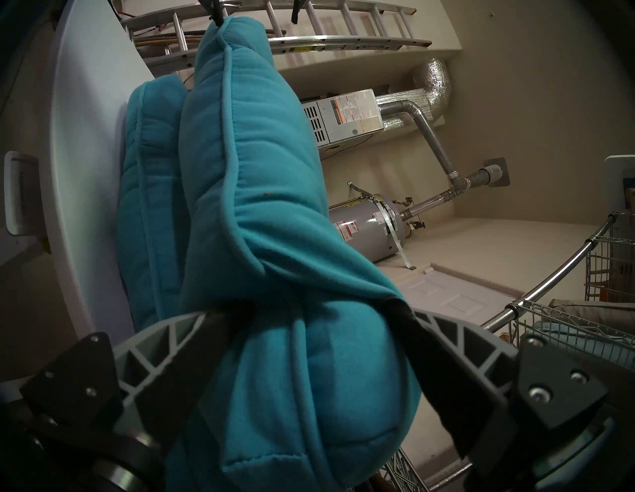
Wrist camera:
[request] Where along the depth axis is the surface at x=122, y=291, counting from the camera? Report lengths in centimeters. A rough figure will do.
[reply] It's about 19 cm away.
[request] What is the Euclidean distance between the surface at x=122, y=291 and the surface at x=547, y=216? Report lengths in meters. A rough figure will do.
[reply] Roughly 2.81 m in a straight line.
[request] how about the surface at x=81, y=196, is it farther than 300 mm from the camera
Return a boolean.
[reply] false
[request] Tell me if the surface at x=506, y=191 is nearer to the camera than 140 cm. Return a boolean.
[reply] false
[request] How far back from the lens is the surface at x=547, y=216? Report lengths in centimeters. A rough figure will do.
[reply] Around 184 cm.
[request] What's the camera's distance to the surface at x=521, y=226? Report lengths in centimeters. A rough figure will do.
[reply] Close to 198 cm.
